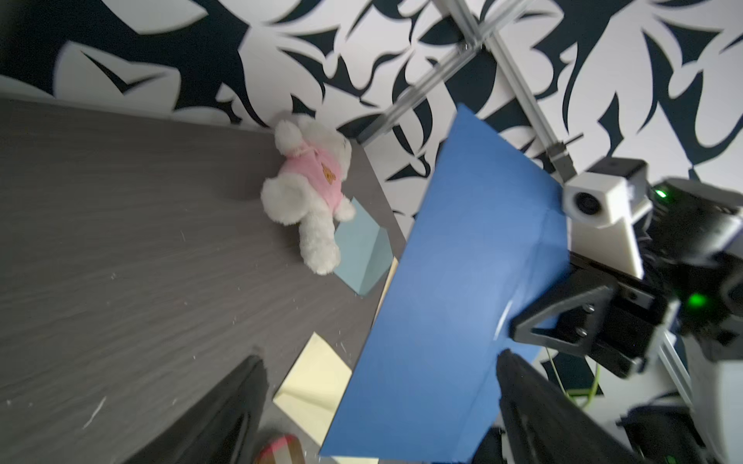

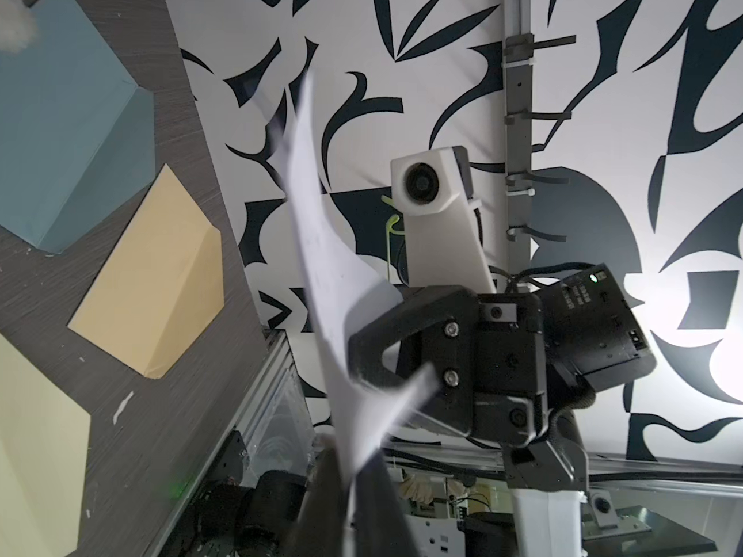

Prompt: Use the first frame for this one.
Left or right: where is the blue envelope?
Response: Right.

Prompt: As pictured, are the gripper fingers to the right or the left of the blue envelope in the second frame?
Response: Right.

